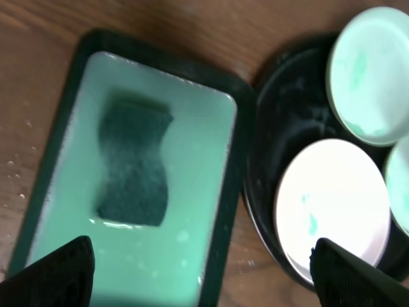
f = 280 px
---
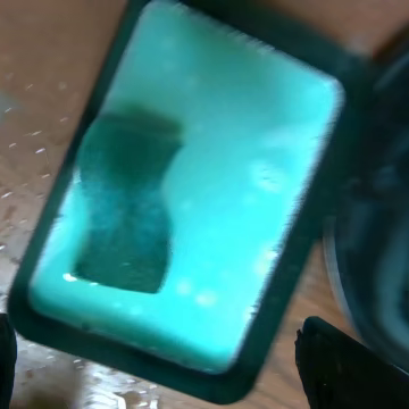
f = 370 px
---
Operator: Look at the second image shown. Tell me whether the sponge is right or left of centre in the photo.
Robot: left
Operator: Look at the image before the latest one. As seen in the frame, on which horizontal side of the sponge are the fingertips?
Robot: right
